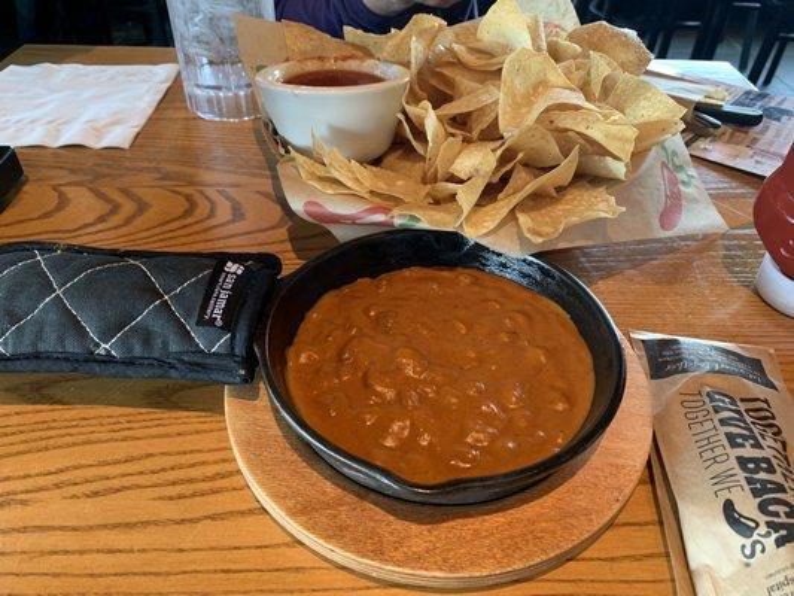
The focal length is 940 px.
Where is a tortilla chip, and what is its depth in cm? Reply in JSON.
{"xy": [517, 195], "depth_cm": 51.6}
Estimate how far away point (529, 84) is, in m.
0.54
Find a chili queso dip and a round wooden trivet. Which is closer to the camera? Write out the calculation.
Chili queso dip: pixel (441, 374), depth ≈ 44.0 cm
Round wooden trivet: pixel (441, 528), depth ≈ 39.7 cm
Depths: 39.7 < 44.0
Closer: round wooden trivet
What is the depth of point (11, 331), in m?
0.44
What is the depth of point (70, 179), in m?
0.64
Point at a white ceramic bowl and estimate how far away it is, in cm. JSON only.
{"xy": [335, 106], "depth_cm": 55.1}
